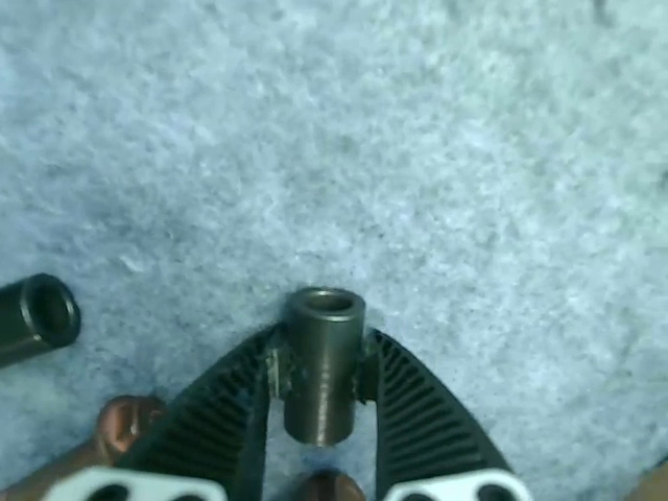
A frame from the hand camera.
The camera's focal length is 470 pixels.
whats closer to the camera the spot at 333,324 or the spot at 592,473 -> spot at 333,324
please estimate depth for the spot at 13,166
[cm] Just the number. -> 10.6
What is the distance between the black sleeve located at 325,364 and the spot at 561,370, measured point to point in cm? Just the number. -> 6.6
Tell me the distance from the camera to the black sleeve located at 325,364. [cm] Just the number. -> 10.5
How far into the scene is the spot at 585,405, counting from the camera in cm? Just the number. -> 13.0
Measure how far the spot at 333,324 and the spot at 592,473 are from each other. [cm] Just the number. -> 9.5
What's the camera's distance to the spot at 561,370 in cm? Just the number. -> 12.7
